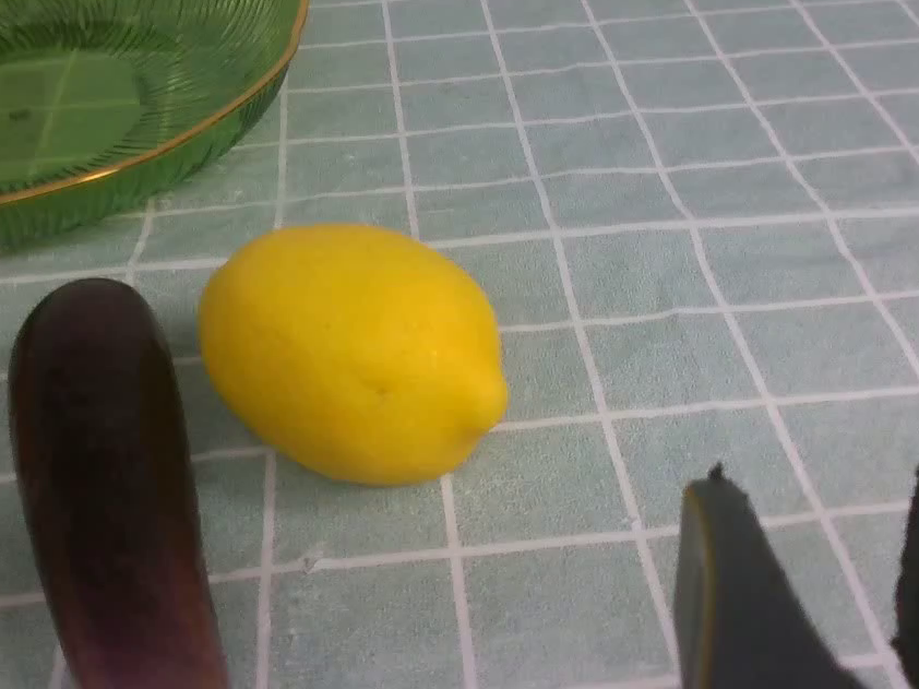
[request] Does the lemon have a width larger than 20 centimetres?
[reply] No
[request] In this picture, how far from the camera is the eggplant? Roughly is fine. Don't use digits.
[reply] Twenty-two centimetres
[request] Let me know the depth of the lemon. Roughly is fine. Don't use digits.
[reply] Twenty-four centimetres
